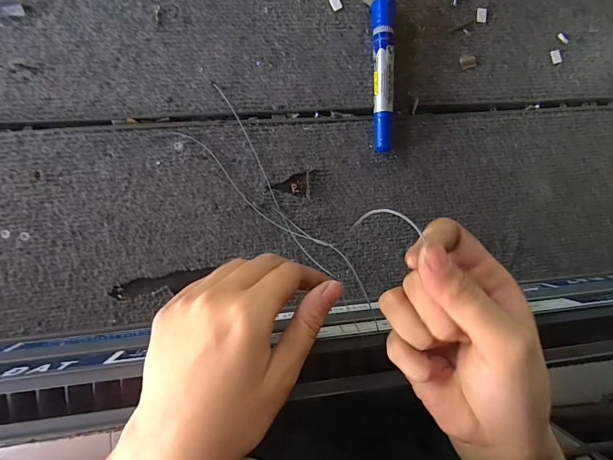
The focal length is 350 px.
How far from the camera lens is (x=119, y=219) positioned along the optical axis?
30.5 cm

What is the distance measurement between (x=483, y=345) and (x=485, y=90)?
0.886 feet

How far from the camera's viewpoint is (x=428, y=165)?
328mm

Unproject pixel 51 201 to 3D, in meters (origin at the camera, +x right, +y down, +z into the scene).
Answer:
(-0.210, -0.024, 0.299)

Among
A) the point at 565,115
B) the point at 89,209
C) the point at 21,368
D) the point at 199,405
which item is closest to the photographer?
the point at 199,405

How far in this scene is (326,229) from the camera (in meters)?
0.320

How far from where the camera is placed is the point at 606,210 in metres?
0.352

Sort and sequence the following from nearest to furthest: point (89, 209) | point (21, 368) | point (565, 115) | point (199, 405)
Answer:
point (199, 405)
point (21, 368)
point (89, 209)
point (565, 115)

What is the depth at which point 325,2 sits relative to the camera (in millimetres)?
320

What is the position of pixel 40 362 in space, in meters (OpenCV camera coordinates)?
(-0.164, 0.082, 0.225)

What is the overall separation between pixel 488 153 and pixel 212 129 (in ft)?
0.851

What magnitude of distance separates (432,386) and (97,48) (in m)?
0.360

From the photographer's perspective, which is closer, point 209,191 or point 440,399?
point 440,399

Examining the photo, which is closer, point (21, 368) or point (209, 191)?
point (21, 368)

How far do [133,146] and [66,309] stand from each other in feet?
0.484

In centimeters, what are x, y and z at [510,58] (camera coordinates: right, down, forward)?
(19.9, -16.7, 33.6)

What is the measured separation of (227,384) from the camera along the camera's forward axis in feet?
0.558

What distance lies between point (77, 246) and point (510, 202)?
0.396m

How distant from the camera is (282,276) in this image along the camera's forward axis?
0.654 ft

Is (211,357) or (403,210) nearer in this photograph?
(211,357)

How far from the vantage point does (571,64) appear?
34.4 centimetres

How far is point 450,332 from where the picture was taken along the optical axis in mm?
168

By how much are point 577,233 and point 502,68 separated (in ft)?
0.596
